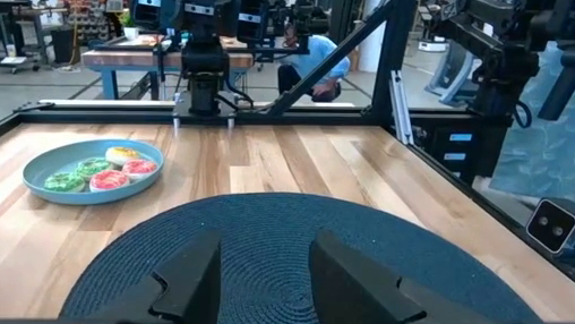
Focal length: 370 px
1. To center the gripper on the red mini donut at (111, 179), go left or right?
left
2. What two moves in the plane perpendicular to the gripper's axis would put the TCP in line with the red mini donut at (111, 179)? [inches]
left 6.9, then down 3.9
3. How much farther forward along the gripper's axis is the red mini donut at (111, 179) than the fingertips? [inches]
13.7
